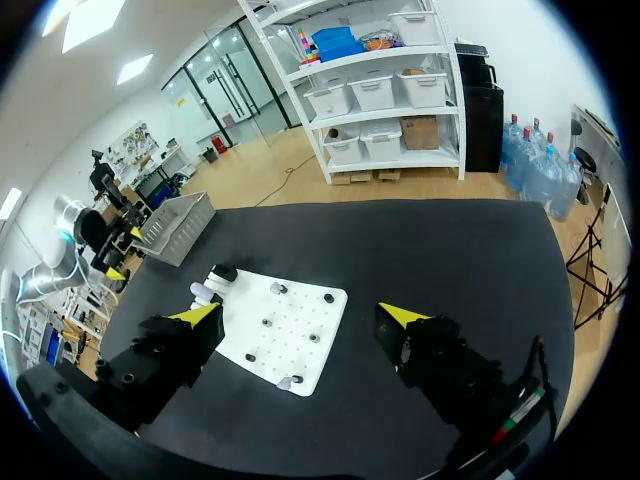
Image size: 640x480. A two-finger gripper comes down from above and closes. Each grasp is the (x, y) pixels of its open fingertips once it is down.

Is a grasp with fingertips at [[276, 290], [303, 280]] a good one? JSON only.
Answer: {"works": false, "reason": "finger_hits_object"}

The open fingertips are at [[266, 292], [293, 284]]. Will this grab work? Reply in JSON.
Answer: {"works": true}

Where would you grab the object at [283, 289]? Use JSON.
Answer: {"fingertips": [[275, 304], [283, 276]]}

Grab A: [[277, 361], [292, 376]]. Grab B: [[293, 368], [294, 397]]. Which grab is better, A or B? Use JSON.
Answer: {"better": "B", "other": "finger_hits_object"}

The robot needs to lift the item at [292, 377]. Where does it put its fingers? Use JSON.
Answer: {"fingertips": [[283, 374], [305, 390]]}

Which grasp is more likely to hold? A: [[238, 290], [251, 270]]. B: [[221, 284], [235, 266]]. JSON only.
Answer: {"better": "B", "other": "misses"}

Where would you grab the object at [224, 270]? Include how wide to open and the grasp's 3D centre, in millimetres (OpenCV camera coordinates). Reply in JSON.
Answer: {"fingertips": [[217, 287], [236, 262]], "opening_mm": 65, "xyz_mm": [-157, 82, 392]}

